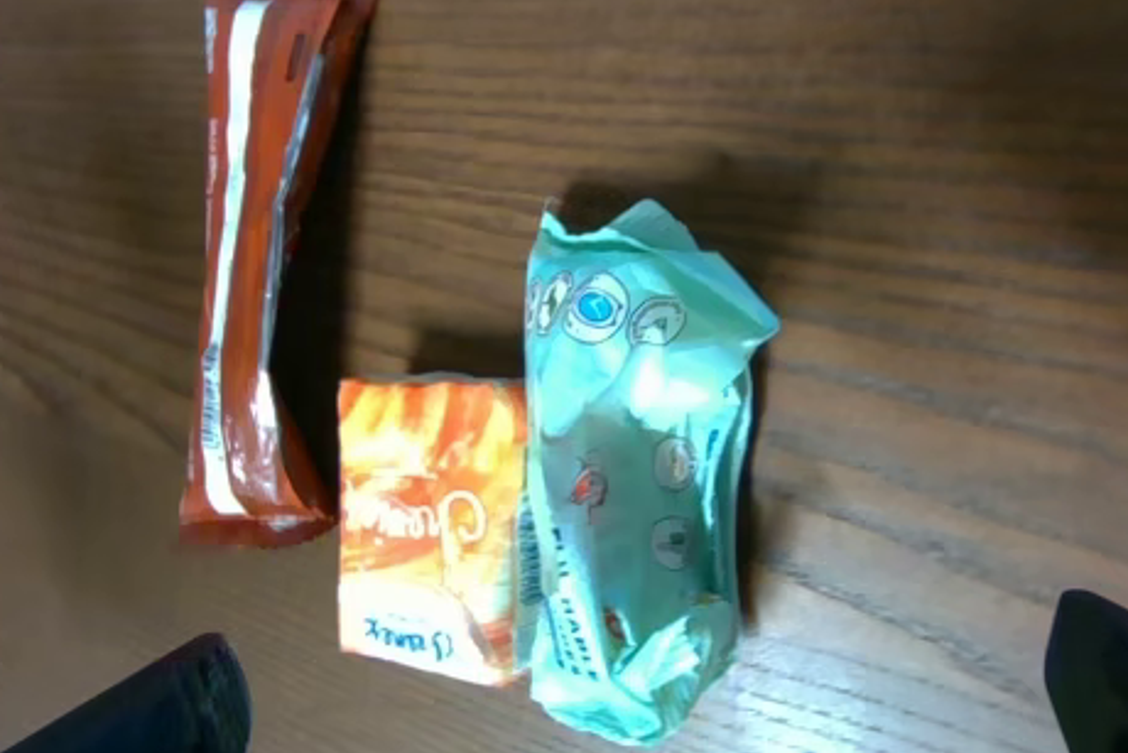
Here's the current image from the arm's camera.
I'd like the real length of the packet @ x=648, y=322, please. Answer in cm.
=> 11.0 centimeters
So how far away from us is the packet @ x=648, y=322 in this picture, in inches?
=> 5.7 inches
